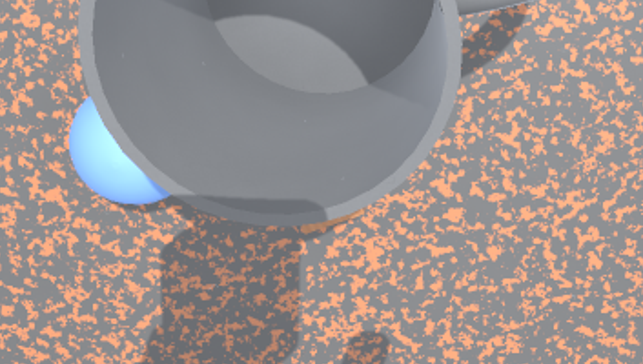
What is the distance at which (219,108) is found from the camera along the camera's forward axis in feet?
0.745

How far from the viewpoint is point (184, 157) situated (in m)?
0.194

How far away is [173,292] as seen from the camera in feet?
1.012

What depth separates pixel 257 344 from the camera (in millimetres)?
314
